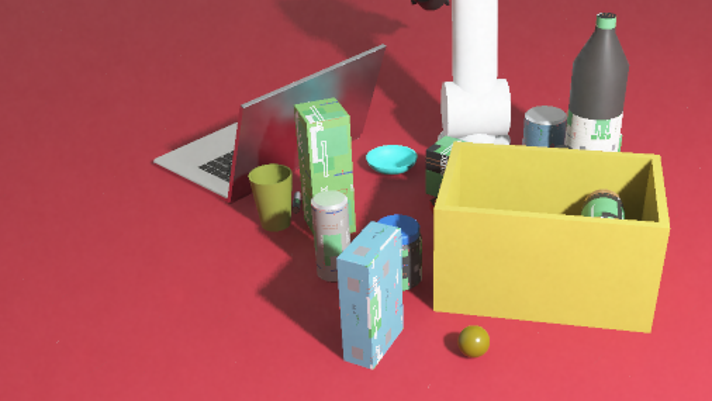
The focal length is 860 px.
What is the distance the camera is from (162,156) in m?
1.639

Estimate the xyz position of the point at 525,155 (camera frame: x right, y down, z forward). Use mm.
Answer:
(251, -67, 1267)

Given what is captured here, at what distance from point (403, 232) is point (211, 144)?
0.594m

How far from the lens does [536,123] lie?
1480 mm

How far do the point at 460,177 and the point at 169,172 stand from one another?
1.909 ft

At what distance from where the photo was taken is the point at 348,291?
1.066m

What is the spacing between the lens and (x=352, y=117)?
1.629 m

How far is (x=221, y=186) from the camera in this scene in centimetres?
153.1

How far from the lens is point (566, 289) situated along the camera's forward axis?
114.5 cm

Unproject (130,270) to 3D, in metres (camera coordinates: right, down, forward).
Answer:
(-0.350, 0.109, 1.338)

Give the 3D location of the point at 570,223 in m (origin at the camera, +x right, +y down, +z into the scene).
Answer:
(0.276, 0.029, 1.092)

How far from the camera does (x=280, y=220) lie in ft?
4.614

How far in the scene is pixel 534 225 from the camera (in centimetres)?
110.7

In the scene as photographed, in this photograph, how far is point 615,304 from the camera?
1140mm
